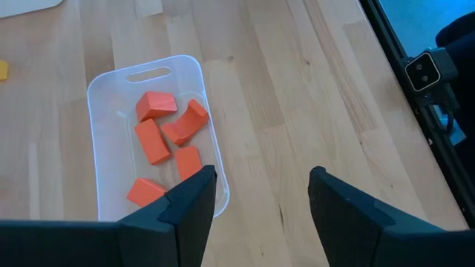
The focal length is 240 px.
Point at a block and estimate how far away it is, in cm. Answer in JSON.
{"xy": [147, 130], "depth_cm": 33.9}
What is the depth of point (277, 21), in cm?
40.8
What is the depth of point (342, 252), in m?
0.074
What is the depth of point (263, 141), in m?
0.350
